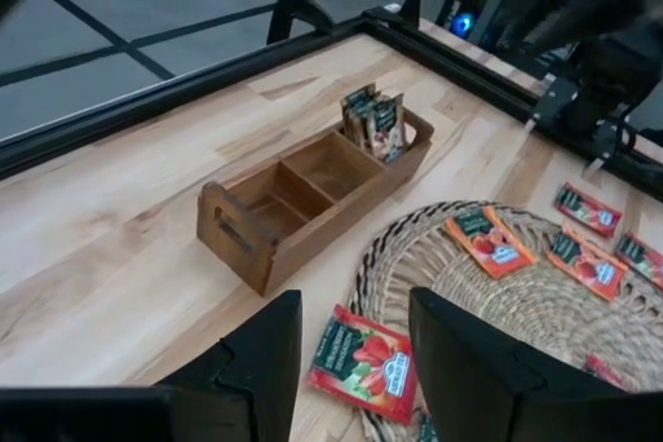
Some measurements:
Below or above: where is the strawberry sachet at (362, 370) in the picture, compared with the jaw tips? The strawberry sachet at (362, 370) appears below the jaw tips in the picture.
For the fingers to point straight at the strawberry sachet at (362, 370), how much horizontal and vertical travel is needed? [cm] You'd go 1.8 cm to the right and 12.9 cm down.
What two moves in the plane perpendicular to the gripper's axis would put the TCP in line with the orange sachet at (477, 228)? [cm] In the gripper's own frame, pointing the fingers straight at the orange sachet at (477, 228) calls for a shift of 14.7 cm to the right and 8.0 cm down.
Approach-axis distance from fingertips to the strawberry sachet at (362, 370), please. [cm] 14.2 cm ahead.
